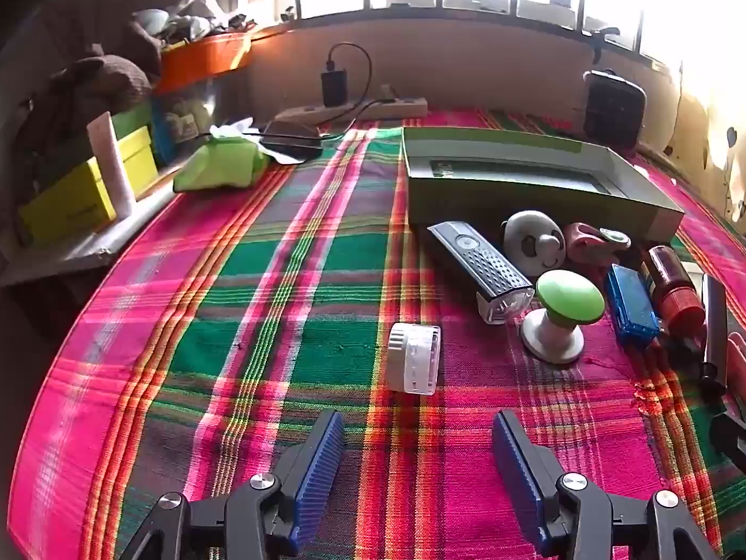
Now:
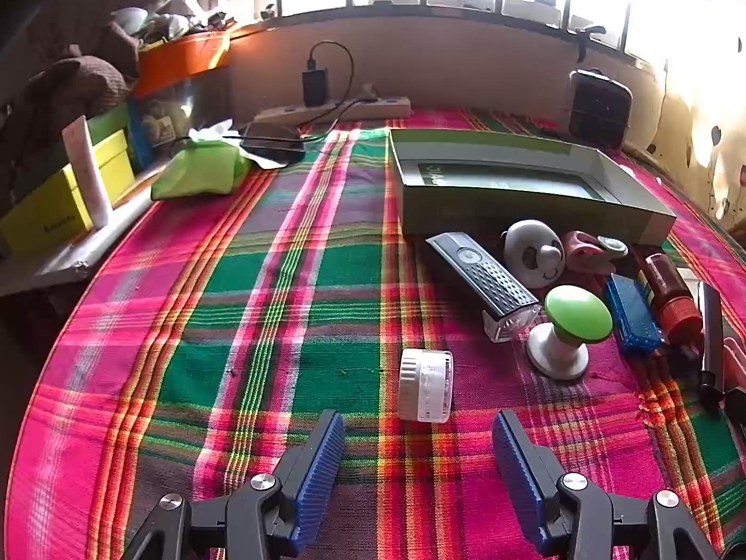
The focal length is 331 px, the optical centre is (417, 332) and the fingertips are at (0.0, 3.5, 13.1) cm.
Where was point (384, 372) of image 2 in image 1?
[380, 348]
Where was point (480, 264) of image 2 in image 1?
[477, 250]
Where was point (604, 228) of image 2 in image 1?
[609, 221]
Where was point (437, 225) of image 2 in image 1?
[442, 216]
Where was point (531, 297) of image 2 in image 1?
[525, 281]
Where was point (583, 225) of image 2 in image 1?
[586, 218]
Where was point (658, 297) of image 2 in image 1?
[660, 288]
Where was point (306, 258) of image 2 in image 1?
[316, 245]
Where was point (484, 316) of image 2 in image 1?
[478, 298]
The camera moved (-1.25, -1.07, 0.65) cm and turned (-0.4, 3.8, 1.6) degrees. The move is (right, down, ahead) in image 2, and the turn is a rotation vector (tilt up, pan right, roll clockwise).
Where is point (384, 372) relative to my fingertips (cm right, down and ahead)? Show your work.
Same point in image 1: (380, 348)
Lens distortion: small
With the camera's turn undone = (380, 348) rotated by (0.4, -3.8, -1.6) degrees = (358, 347)
Parallax in x = 358 - 384 = -26 px
Pixels from centre = 358 - 417 = -59 px
Depth = (focal length * move right - pixels from centre * move ahead) / parallax = (331 * (-1.25) - (-59) * 0.65) / (-26) = (-413.75 - (-38.35)) / (-26) = -375.4 / (-26) = 14.4 cm
Right of the camera = (x - centre x) * depth / focal length = (384 - 417) * 14.4 / 331 = -1.4 cm
Down from the camera = (y - centre y) * depth / focal length = (372 - 332) * 14.4 / 331 = 1.7 cm
From the fingertips = (right, down, depth) - fingertips = (-1.4, 1.7, 14.4) - (0.0, 3.5, 13.1) = (-1.4, -1.8, 1.3) cm
Would the fingertips close on that exact spot? no
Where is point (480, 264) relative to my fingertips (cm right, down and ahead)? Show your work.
Same point in image 1: (477, 250)
Lens distortion: small
With the camera's turn undone = (477, 250) rotated by (0.4, -3.8, -1.6) degrees = (452, 247)
Parallax in x = 452 - 480 = -28 px
Pixels from centre = 452 - 417 = 35 px
Depth = (focal length * move right - pixels from centre * move ahead) / parallax = (331 * (-1.25) - 35 * 0.65) / (-28) = (-413.75 - 22.75) / (-28) = -436.5 / (-28) = 15.6 cm
Right of the camera ≈ 3.1 cm
Down from the camera ≈ -3.3 cm
From the fingertips = (right, down, depth) - fingertips = (3.1, -3.3, 15.6) - (0.0, 3.5, 13.1) = (3.1, -6.8, 2.5) cm
Would the fingertips close on that exact spot? no
